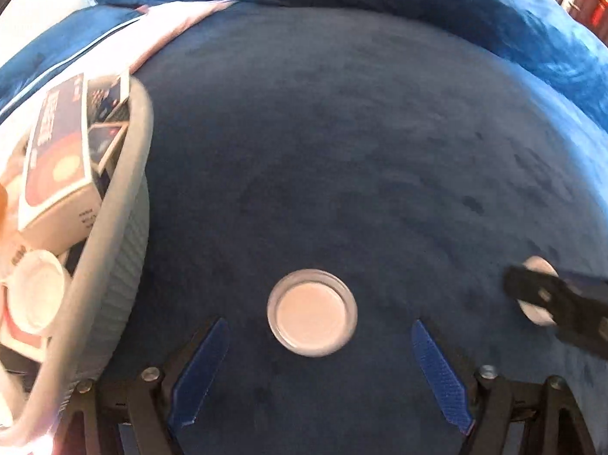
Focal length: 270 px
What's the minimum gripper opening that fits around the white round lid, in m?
~0.047 meters
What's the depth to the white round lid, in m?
~0.134 meters
